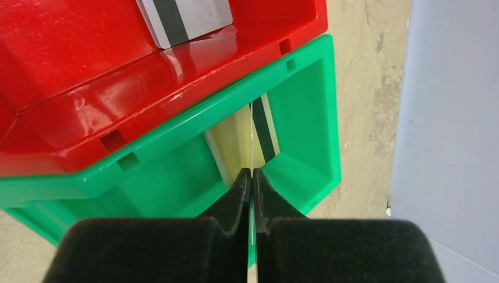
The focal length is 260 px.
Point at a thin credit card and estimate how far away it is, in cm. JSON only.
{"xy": [180, 20], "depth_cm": 15.2}
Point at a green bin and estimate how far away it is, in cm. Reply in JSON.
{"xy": [156, 180], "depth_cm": 19.2}
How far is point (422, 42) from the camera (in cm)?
36.9
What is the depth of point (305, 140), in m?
0.201
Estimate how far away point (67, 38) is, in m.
0.132
